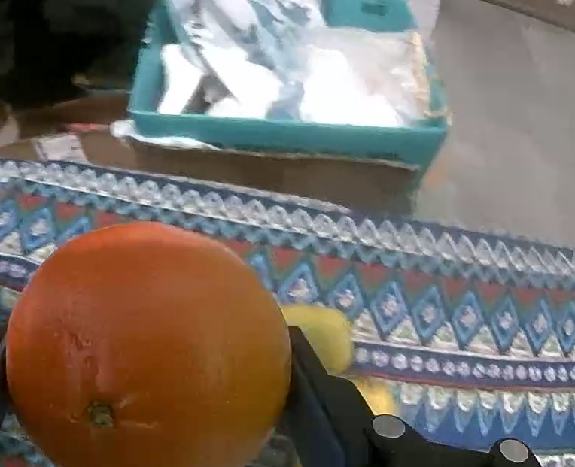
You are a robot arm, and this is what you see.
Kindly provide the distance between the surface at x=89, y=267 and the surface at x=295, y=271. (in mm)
273mm
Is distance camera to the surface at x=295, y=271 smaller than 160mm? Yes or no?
No
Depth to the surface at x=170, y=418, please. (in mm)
82mm
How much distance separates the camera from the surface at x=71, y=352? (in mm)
80mm
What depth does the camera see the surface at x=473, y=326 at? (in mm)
356mm
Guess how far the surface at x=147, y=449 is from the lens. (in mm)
81mm
